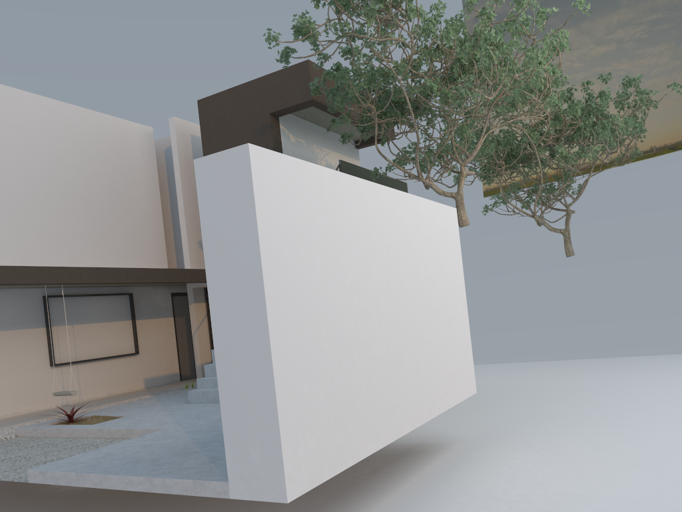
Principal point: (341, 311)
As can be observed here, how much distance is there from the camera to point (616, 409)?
8.62m

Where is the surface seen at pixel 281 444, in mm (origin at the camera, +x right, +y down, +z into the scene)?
(-388, 863, 3828)

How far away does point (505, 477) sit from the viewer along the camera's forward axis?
597 cm

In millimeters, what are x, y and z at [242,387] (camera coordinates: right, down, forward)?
(-667, 507, 3963)

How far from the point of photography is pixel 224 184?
395cm

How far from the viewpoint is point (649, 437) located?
6.86m

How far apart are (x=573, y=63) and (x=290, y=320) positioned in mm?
19066

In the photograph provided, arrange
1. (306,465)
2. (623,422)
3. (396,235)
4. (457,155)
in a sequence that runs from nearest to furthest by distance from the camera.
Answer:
(306,465)
(396,235)
(623,422)
(457,155)

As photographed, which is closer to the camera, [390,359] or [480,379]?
[390,359]

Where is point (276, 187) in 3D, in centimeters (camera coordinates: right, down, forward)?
(-45, -86, 406)

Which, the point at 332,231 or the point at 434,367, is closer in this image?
the point at 332,231

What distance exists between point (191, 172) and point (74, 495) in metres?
8.04

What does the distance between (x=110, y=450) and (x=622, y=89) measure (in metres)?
13.1

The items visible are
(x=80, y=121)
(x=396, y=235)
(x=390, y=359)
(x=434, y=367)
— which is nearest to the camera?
(x=390, y=359)

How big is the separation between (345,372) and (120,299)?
8.80m

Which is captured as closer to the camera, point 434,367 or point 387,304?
point 387,304

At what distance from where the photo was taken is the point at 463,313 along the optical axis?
731 centimetres

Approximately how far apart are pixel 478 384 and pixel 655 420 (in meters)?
5.08

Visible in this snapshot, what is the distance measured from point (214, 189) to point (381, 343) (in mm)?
2080

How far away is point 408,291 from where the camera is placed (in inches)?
232

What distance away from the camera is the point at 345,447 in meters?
4.53

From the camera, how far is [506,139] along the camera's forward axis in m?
13.6

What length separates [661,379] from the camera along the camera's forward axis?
421 inches
